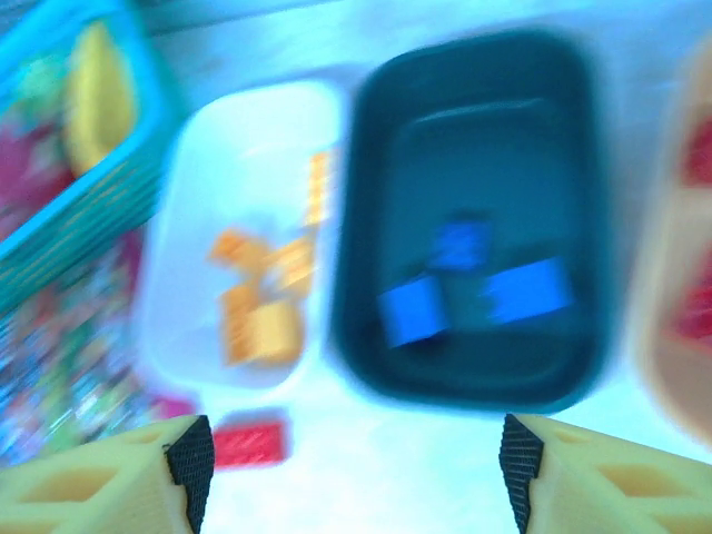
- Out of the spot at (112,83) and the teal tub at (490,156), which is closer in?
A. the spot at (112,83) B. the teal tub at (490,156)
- B
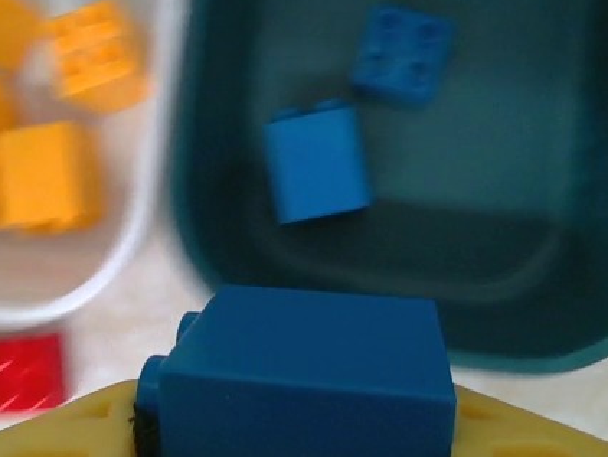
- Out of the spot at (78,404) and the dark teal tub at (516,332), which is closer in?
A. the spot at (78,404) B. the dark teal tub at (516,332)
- A
